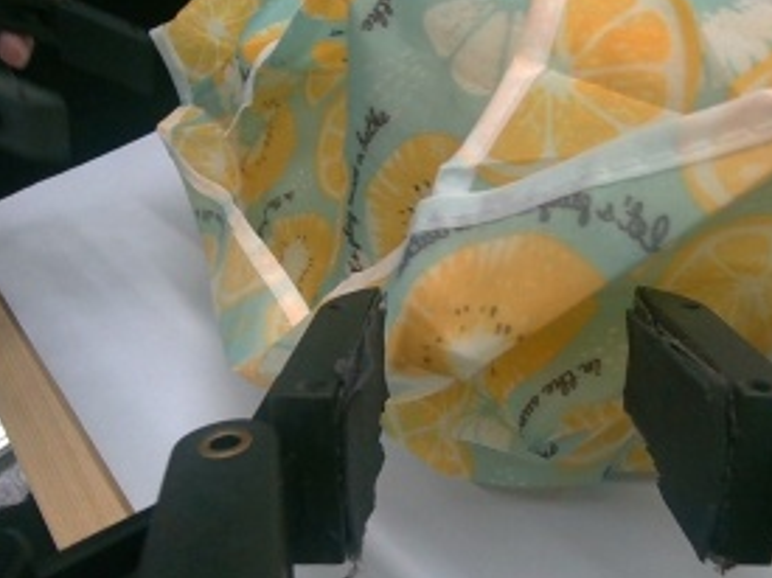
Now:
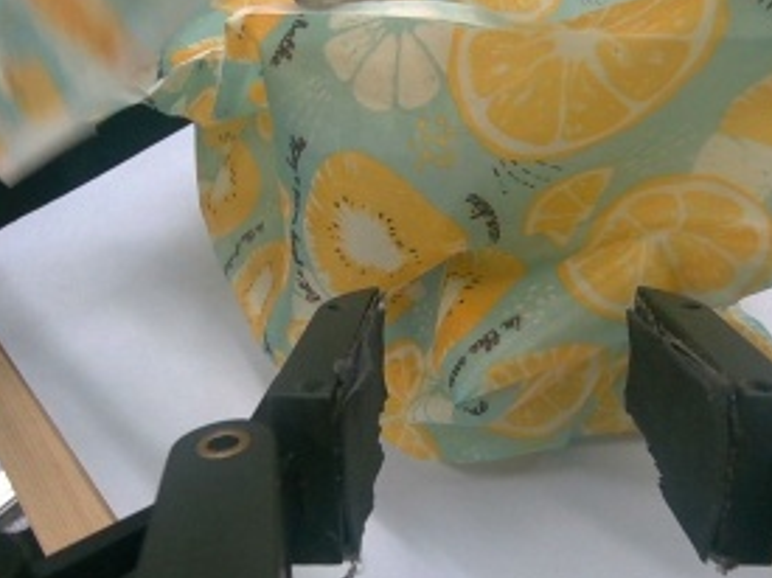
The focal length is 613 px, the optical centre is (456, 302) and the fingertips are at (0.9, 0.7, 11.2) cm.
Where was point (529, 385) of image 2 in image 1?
[596, 431]
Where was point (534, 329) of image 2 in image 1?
[616, 376]
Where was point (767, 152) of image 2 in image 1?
out of view
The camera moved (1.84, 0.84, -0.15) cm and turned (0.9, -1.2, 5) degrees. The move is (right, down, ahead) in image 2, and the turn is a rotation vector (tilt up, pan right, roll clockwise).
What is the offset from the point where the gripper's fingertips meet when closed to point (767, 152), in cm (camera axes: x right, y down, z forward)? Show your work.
Match in image 1: out of view, so can't triangulate
Estimated depth ≈ 9.9 cm
Right of the camera = (x − centre x) × depth / focal length = (767 − 456) × 9.9 / 613 = 5.0 cm
Down from the camera = (y − centre y) × depth / focal length = (152 − 302) × 9.9 / 613 = -2.4 cm
Offset = (right, down, depth) − fingertips = (5.0, -2.4, 9.9) − (0.9, 0.7, 11.2) = (4.1, -3.1, -1.3) cm
Between the fingers? no
